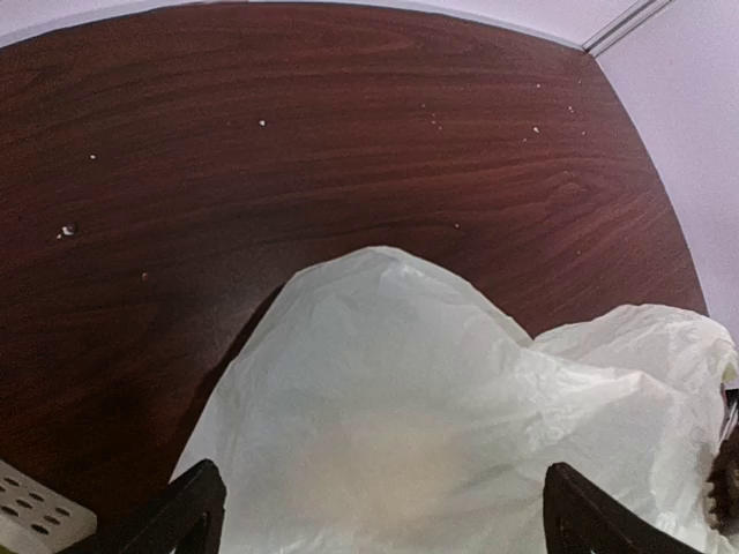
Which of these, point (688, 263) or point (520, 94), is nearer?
point (520, 94)

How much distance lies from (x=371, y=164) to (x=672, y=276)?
46.3cm

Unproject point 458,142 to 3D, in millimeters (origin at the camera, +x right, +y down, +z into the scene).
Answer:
(66, -121, 302)

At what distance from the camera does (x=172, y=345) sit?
17.9 centimetres

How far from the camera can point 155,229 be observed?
0.188m

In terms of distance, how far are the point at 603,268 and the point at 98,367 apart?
0.425 metres

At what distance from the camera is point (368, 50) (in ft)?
0.947

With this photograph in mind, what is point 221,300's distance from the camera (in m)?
0.196

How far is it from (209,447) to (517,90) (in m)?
0.428

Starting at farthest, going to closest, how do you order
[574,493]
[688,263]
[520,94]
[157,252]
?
[688,263]
[520,94]
[157,252]
[574,493]

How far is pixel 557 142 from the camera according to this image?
1.230ft

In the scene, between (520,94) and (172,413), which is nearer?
(172,413)

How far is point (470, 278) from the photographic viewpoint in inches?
10.67

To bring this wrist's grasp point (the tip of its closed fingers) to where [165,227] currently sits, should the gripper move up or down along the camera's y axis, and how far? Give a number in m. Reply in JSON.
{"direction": "up", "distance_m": 0.087}

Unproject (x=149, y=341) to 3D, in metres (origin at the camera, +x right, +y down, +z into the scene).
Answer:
(-0.117, 0.027, 0.174)

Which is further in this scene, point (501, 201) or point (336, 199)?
point (501, 201)

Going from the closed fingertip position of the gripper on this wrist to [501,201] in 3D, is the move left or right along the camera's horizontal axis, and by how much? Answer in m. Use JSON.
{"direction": "right", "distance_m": 0.101}

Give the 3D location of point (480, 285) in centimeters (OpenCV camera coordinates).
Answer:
(7.4, -0.2, 27.4)

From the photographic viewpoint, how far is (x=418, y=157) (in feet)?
0.912

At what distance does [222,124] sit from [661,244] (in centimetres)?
54.7

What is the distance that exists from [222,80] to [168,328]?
0.169 metres

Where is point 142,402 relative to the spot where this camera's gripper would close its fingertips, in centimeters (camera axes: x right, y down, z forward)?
(-12.0, 0.4, 7.2)

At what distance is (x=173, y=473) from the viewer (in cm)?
16.2

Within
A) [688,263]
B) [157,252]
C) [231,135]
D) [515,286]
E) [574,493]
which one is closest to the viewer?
[574,493]

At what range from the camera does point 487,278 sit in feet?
0.913

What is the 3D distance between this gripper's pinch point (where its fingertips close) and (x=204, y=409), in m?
0.123

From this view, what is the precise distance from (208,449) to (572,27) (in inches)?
27.88
